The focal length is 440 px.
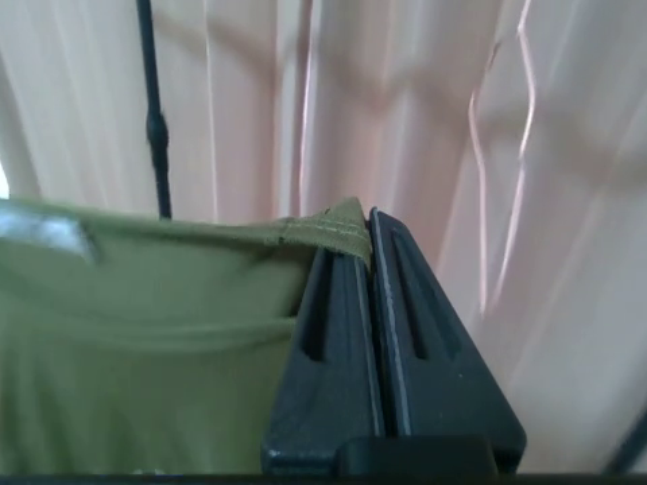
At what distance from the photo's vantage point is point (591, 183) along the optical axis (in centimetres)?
57.7

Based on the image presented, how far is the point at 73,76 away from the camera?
3.049 ft

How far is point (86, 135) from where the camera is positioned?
40.42 inches

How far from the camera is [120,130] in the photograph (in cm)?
96.6

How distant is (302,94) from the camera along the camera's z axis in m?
0.719

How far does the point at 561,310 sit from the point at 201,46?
0.771m

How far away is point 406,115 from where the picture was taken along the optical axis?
65.0 centimetres

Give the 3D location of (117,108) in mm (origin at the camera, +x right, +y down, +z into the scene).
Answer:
(-440, -287, 934)

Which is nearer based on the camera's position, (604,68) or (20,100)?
(604,68)

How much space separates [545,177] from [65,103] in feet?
3.328

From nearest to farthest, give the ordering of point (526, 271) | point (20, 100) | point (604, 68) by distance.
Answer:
point (604, 68)
point (526, 271)
point (20, 100)

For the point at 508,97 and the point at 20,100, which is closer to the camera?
the point at 508,97

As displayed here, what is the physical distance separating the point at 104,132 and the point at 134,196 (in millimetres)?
162

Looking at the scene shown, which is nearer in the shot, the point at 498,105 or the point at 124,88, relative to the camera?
the point at 498,105

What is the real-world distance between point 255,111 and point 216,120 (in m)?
0.092

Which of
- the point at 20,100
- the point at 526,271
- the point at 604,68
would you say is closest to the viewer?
the point at 604,68

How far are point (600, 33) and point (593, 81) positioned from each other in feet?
0.179

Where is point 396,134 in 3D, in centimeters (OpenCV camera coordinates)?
(11.4, -16.8, 67.8)

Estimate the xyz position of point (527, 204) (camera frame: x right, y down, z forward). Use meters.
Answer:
(0.302, -0.056, 0.636)

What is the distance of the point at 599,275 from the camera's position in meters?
0.637

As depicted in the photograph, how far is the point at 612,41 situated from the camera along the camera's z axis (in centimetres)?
49.1

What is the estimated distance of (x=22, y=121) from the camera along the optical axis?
1.116 m

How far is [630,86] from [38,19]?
106.1 cm
